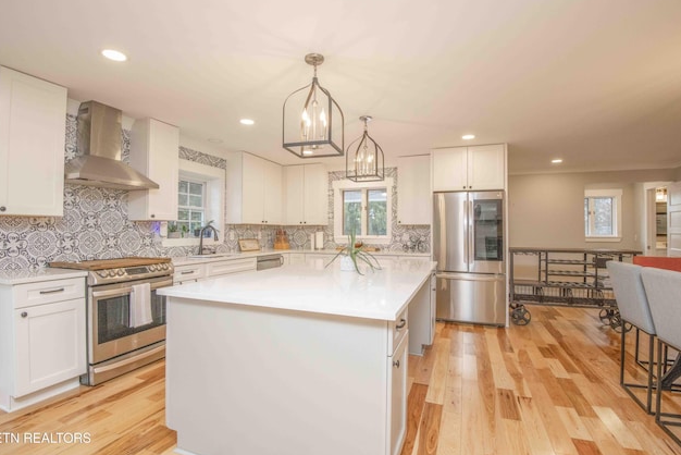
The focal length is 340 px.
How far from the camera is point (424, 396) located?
2477 mm

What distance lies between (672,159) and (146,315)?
7.42m

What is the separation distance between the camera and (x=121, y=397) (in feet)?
8.01

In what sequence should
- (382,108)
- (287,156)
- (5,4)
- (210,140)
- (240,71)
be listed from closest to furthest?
(5,4) → (240,71) → (382,108) → (210,140) → (287,156)

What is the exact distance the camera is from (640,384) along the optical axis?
2658 mm

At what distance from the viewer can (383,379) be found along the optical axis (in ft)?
4.77

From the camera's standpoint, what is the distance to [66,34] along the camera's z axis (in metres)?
1.92

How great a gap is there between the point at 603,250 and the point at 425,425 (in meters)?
3.90

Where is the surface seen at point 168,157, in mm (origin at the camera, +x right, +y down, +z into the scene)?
(-1783, -725, 3561)

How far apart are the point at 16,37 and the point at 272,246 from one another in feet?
14.1

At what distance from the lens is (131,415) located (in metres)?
2.21

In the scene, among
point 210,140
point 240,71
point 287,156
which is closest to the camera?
point 240,71

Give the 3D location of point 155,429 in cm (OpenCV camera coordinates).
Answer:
(-111, 121, 206)

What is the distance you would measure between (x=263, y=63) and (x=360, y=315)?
5.78 ft

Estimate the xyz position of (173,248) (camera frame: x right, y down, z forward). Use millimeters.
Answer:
(-1944, 247, 4012)

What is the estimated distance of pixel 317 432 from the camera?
1565mm

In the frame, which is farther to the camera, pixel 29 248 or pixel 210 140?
pixel 210 140

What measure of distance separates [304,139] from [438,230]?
9.93 ft

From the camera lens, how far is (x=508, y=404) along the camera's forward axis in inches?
93.4

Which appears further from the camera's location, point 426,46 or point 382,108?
point 382,108

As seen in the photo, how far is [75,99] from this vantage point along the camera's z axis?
2.89m

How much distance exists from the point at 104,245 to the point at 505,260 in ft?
14.4

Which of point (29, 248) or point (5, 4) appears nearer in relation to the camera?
point (5, 4)
